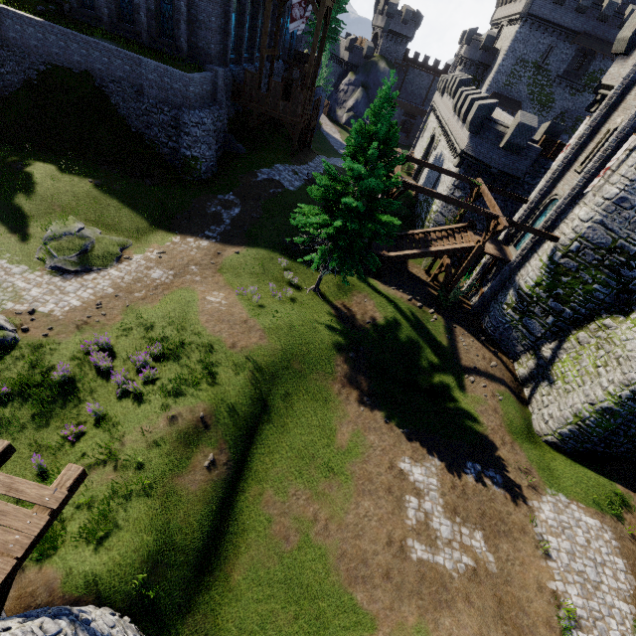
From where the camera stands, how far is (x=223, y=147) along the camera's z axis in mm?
26391

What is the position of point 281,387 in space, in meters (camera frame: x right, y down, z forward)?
(-1.68, 3.21, 14.76)

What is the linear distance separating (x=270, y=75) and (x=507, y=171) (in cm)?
2130

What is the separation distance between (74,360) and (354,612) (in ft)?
45.0

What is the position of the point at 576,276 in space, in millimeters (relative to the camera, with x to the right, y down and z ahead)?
(13877, -2211, 17047)

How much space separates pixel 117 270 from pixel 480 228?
27.3 meters

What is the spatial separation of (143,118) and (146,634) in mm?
27907

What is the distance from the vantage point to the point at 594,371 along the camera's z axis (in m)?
15.8

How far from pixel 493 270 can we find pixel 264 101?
22.9 metres

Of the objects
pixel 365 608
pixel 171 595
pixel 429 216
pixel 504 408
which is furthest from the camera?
pixel 429 216

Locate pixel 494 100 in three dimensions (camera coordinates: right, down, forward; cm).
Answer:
(1278, -1574, 2305)

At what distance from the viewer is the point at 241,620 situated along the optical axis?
9219 mm

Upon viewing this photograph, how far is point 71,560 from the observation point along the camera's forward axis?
7980 millimetres

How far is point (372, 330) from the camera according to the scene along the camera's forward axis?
60.7ft

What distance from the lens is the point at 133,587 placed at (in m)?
7.97

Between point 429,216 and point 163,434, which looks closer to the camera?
point 163,434

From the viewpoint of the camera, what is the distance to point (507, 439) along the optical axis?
1569cm

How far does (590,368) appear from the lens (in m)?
16.0

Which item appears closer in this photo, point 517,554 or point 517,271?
point 517,554

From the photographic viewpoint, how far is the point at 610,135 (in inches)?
643

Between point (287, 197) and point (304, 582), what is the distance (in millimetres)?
22809

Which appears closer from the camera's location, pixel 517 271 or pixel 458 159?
pixel 517 271

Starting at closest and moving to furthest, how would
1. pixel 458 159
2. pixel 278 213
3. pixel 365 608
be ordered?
pixel 365 608 → pixel 278 213 → pixel 458 159
